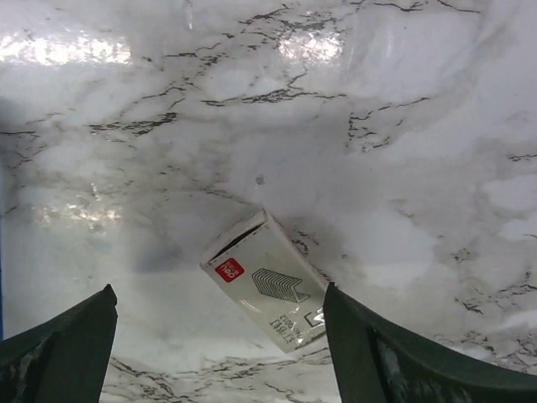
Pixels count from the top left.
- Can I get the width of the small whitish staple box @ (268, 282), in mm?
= 31
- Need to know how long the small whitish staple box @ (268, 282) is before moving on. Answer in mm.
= 57
